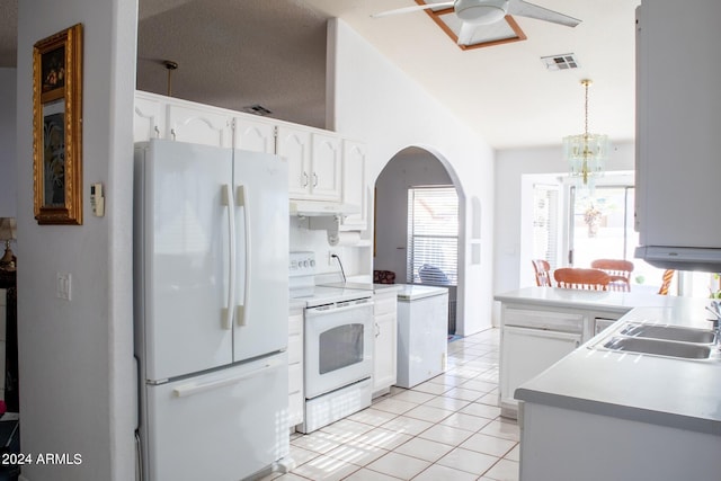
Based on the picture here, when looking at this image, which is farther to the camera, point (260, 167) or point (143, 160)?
point (260, 167)

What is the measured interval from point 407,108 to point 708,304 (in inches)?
121

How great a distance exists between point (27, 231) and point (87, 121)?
77 centimetres

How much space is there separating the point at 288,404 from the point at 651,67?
2.67 metres

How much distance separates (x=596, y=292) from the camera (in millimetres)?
4039

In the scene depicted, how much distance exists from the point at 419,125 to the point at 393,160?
2932mm

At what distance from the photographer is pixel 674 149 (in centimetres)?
138

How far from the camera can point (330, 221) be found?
4.24 metres

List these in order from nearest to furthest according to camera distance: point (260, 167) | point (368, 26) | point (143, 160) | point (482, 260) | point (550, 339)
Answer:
point (143, 160) → point (260, 167) → point (550, 339) → point (368, 26) → point (482, 260)

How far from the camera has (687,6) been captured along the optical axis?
138cm

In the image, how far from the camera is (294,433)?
3619 millimetres

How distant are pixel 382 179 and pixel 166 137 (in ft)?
19.2

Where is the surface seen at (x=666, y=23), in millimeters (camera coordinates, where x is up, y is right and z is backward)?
(550, 773, -1401)

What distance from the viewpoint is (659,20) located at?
55.6 inches

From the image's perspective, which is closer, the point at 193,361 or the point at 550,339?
the point at 193,361

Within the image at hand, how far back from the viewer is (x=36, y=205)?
8.73ft

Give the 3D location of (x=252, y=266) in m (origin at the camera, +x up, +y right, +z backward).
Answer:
(-0.13, -0.56, -2.87)

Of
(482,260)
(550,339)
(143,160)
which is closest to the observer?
(143,160)

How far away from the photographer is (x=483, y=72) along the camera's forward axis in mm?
5082

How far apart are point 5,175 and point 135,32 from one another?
10.0 ft

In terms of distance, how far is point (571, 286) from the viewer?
526cm

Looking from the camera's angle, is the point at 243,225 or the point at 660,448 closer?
the point at 660,448

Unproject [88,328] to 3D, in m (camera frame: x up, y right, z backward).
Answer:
(-0.39, -1.20, -2.45)
